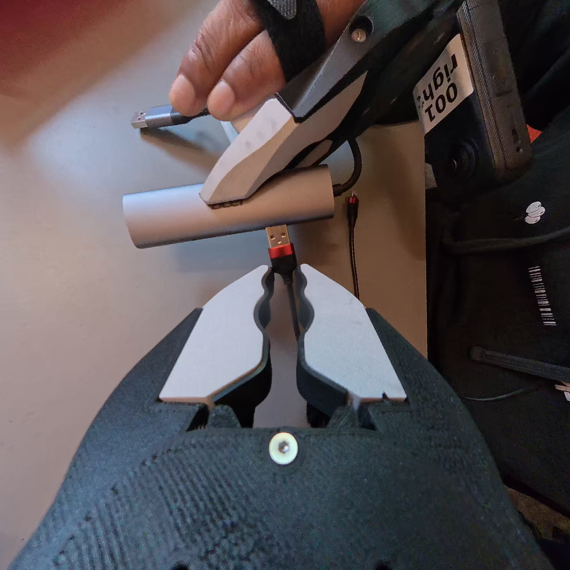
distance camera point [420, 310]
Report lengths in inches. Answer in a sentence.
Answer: Relative to the camera, point [420, 310] sits at a depth of 9.3 in.
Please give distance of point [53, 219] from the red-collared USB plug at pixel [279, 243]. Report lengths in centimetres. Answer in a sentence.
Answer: The red-collared USB plug at pixel [279, 243] lies at a distance from point [53, 219] of about 14.3 cm.
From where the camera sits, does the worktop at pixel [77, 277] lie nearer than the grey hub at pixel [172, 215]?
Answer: nope
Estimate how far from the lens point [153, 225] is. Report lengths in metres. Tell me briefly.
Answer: The distance from the camera to point [153, 225] is 0.124 m.
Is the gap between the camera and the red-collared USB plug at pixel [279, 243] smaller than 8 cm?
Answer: nope
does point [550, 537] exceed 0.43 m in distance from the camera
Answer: yep
